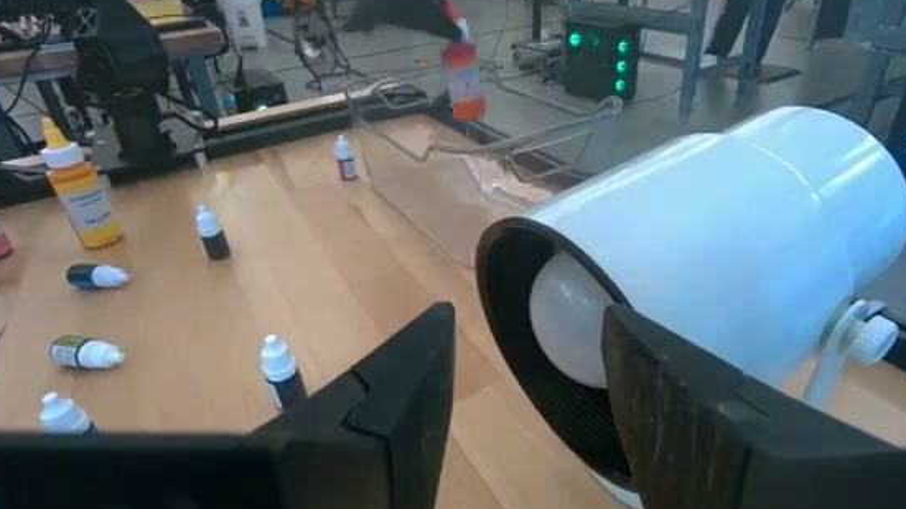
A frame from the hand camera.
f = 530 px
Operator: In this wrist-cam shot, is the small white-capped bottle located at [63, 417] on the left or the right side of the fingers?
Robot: Left.
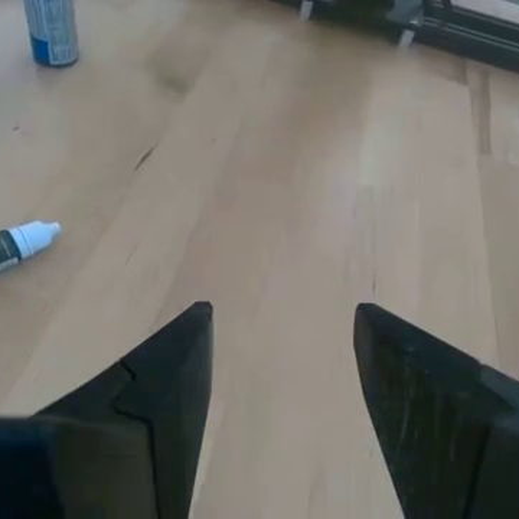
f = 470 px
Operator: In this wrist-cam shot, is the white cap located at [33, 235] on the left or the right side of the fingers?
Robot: Left.
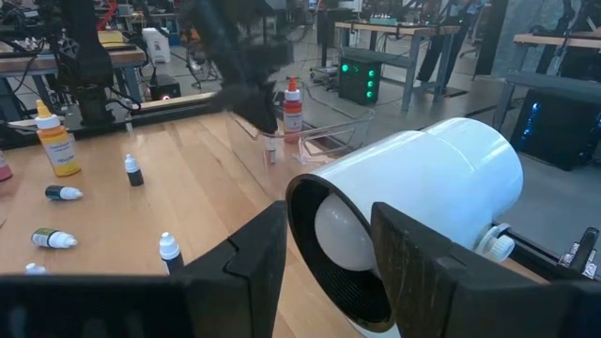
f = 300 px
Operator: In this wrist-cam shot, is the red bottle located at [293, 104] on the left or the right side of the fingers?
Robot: Left.
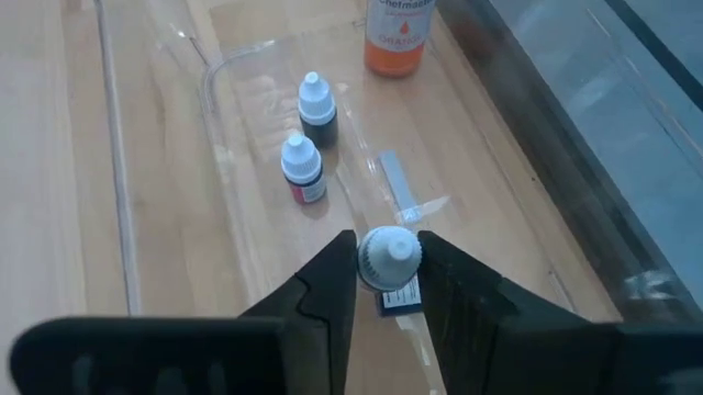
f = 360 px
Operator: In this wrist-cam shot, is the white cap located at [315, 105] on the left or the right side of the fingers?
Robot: Left.
